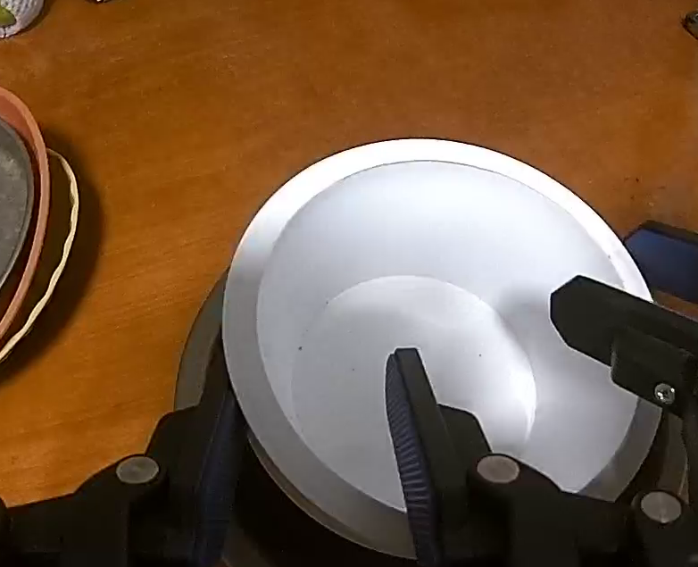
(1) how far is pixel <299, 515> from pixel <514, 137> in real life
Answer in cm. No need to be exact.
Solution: 21 cm
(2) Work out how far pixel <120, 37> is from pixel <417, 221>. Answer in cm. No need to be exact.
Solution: 27 cm
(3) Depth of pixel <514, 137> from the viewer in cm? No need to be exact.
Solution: 26 cm
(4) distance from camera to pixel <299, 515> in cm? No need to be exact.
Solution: 12 cm
